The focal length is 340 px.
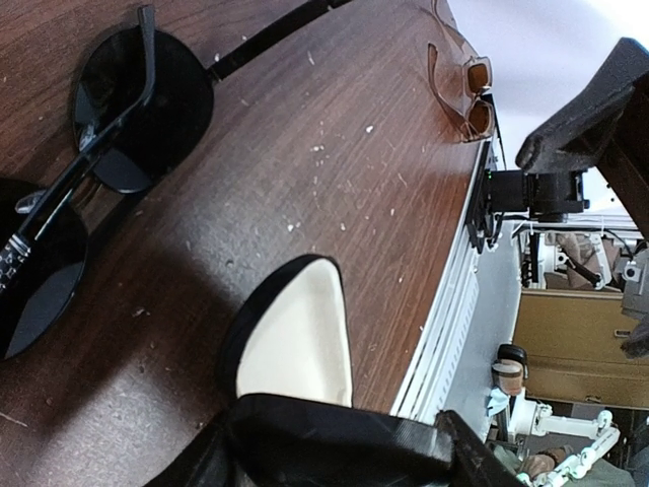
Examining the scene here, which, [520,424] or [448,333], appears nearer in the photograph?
[448,333]

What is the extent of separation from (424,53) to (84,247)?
0.352 meters

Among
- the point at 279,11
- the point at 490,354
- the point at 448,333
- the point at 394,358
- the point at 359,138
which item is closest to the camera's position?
the point at 279,11

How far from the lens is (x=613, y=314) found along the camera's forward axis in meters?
2.143

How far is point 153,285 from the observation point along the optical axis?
0.379 ft

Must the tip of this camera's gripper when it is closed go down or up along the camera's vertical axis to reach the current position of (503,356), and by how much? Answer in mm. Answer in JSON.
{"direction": "down", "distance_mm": 151}

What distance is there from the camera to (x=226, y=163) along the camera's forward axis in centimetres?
14.0

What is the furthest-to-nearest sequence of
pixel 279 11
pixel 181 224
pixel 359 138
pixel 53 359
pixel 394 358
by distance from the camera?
pixel 394 358 > pixel 359 138 > pixel 279 11 > pixel 181 224 > pixel 53 359

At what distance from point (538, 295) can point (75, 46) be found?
3.266 meters

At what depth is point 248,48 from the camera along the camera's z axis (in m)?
0.110

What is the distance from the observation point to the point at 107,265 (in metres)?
0.101

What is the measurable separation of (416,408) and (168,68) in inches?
13.19

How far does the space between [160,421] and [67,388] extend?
42 millimetres

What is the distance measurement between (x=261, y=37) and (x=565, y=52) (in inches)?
22.15

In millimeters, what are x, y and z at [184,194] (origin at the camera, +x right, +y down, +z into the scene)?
(-59, -23, 125)

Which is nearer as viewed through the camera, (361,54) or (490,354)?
(361,54)

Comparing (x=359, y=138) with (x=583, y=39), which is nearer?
(x=359, y=138)

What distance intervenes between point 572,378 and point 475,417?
249.3 cm

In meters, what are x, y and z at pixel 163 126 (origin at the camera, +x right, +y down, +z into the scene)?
(-0.059, -0.044, 0.103)

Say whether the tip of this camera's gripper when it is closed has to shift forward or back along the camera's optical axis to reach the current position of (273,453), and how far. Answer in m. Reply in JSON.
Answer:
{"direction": "back", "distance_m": 0.031}

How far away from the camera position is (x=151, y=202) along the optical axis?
0.373 ft

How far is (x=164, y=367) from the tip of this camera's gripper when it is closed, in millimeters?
72

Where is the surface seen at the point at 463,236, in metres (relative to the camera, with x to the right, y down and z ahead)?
(0.162, -0.021, 0.402)

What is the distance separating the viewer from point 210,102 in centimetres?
11.9

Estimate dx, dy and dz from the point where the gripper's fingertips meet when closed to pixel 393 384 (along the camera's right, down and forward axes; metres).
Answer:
(0.050, 0.056, 0.176)

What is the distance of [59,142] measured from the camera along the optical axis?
84 mm

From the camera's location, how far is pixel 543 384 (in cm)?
238.1
